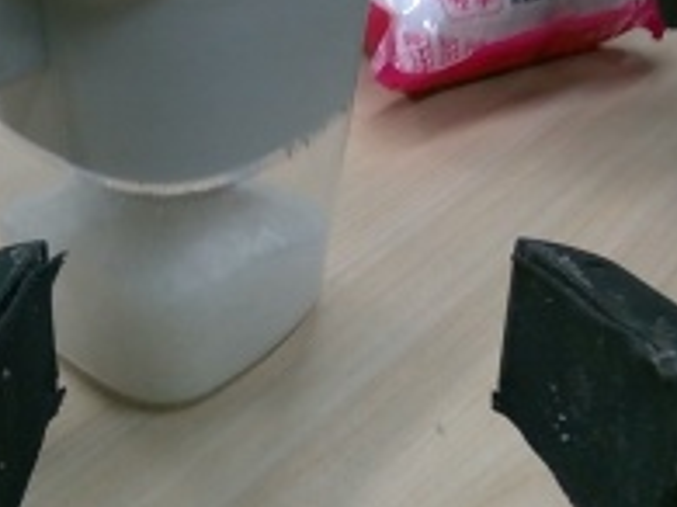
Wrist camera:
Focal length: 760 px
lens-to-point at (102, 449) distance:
164 millimeters
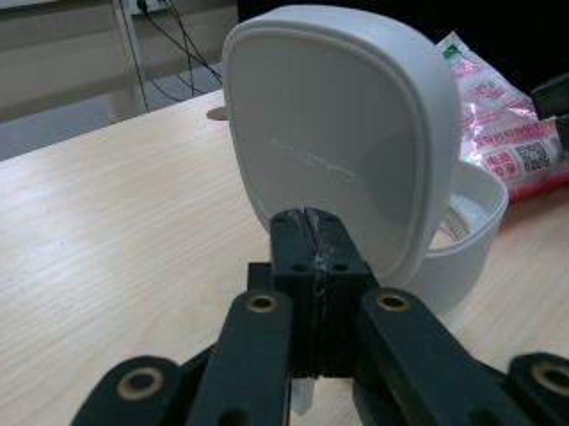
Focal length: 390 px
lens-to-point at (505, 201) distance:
151 millimeters
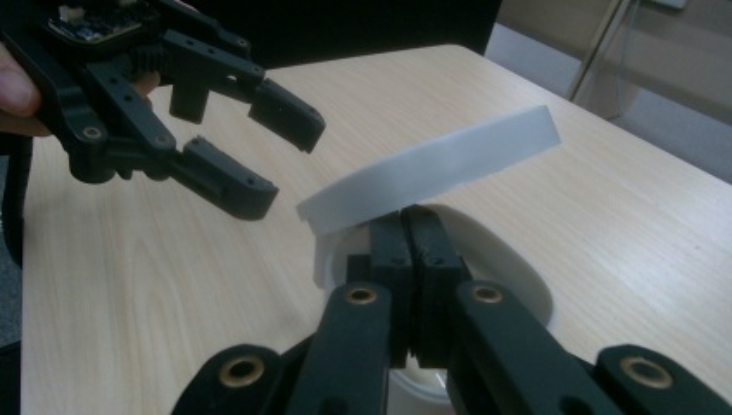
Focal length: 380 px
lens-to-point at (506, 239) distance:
301 millimeters
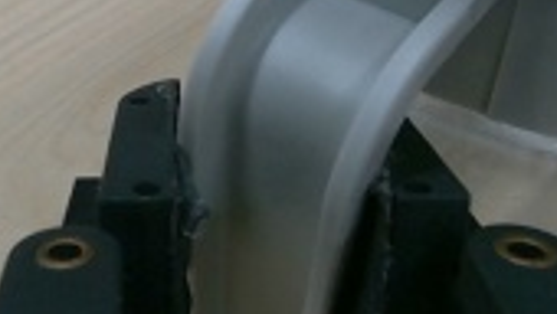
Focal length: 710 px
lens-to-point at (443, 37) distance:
75 millimeters
